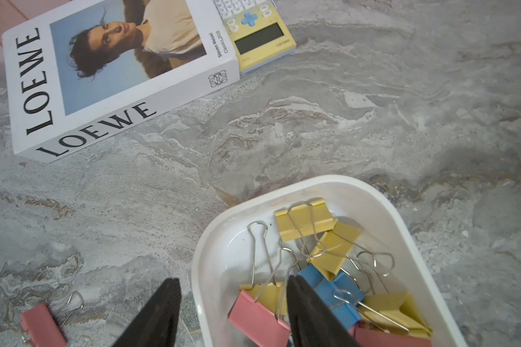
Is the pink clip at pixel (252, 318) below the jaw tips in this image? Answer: yes
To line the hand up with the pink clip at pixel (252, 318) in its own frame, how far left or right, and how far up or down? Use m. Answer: right 0.016m / down 0.100m
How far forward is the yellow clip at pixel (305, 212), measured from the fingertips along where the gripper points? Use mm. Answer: approx. 97mm
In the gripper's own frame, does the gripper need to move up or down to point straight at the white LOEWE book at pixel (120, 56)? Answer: up
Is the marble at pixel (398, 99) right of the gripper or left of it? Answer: right
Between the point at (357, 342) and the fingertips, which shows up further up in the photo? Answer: the fingertips
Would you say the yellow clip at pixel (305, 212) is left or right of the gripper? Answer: right
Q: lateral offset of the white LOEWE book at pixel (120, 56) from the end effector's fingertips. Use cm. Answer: left 13.1cm
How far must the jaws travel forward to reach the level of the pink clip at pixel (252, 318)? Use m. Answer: approx. 0.041m
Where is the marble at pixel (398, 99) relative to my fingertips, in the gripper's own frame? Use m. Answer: right 0.187m / up 0.045m / forward 0.179m
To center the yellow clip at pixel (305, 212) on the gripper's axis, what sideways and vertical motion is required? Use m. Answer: right 0.069m / down 0.039m
